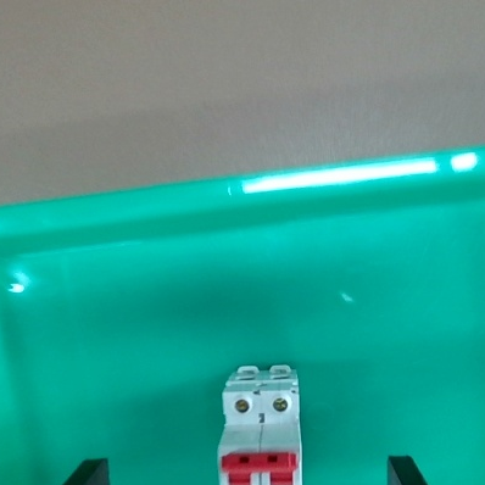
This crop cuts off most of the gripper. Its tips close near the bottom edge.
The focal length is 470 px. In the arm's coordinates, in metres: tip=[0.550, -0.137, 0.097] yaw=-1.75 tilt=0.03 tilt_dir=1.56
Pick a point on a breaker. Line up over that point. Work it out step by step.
Breaker: pixel (258, 453)
Spot straight below the gripper: (258, 407)
Gap right in the picture ≈ 0.002 m
Gap up in the picture ≈ -0.012 m
Picture right, in the arm's axes = (cos(yaw), sin(yaw)) = (cos(-1.75), sin(-1.75)) = (-0.178, -0.984)
Picture up, in the arm's axes = (-sin(yaw), cos(yaw)) = (0.984, -0.178)
Move = gap right · picture right + gap up · picture up = 0.002 · (-0.178, -0.984) + (-0.012) · (0.984, -0.178) = (-0.012, 0.000) m
Target = tip + move = (0.550, -0.137) + (-0.012, 0.000) = (0.538, -0.137) m
Distance to move = √((-0.012)² + 0.000²) = 0.012 m
Lined up before moving (within 0.02 m)? 0.012 < 0.02, so yes
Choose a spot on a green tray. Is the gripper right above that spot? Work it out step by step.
Green tray: pixel (421, 283)
Spot straight below the gripper: (258, 407)
Gap right in the picture ≈ 0.086 m
Gap up in the picture ≈ 0.053 m
Picture right, in the arm's axes = (cos(yaw), sin(yaw)) = (cos(-1.75), sin(-1.75)) = (-0.178, -0.984)
Picture up, in the arm's axes = (-sin(yaw), cos(yaw)) = (0.984, -0.178)
Move = gap right · picture right + gap up · picture up = 0.086 · (-0.178, -0.984) + 0.053 · (0.984, -0.178) = (0.037, -0.094) m
Target = tip + move = (0.550, -0.137) + (0.037, -0.094) = (0.587, -0.231) m
Distance to move = √(0.037² + (-0.094)²) = 0.101 m
Lined up (within 0.02 m)? 0.101 ≥ 0.02, so no
